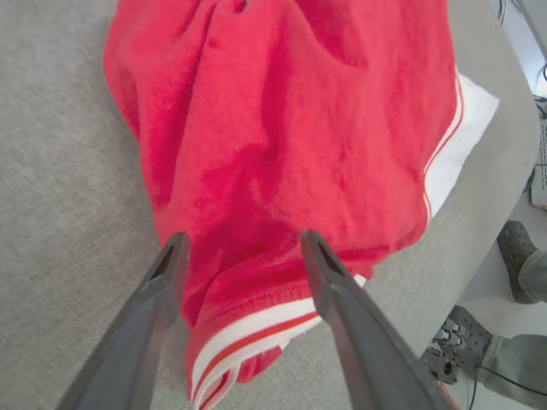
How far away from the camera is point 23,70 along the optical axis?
0.386 feet

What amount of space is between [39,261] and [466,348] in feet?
2.968

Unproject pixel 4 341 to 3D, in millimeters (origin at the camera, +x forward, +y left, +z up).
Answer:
(105, 113, -58)

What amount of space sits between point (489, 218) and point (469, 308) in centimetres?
66.6

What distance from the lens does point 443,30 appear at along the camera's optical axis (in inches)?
6.50

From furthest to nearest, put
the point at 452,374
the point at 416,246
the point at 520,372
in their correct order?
the point at 520,372
the point at 452,374
the point at 416,246

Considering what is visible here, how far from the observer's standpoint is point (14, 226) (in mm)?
110

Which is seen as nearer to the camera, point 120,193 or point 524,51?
point 120,193

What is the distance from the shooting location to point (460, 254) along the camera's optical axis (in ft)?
0.936

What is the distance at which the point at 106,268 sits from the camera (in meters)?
0.126

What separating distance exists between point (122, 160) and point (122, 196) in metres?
0.018

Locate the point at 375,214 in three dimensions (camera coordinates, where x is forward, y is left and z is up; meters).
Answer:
(0.143, -0.050, -0.005)

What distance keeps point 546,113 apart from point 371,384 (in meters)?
1.562

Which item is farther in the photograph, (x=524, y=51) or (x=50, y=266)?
(x=524, y=51)

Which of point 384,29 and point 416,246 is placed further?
point 416,246

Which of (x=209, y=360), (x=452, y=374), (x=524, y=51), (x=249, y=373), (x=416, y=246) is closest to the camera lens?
(x=209, y=360)

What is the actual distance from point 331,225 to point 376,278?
0.104 m

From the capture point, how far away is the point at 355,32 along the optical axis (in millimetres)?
130

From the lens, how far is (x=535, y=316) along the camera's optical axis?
0.996m

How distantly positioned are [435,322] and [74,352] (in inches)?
11.00

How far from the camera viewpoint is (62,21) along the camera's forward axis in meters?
0.128

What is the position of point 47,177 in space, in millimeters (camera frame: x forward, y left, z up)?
(117, 104, 12)

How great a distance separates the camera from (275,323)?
0.118 meters
